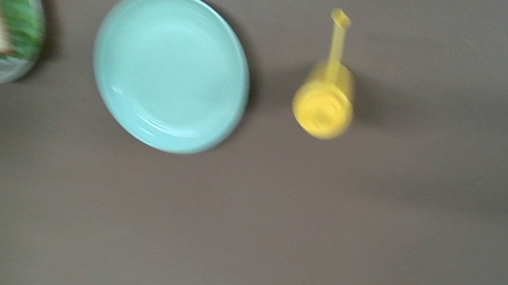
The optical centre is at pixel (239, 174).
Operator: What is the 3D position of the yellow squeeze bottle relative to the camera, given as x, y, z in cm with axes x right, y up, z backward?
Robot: 7.2, 6.1, -35.2
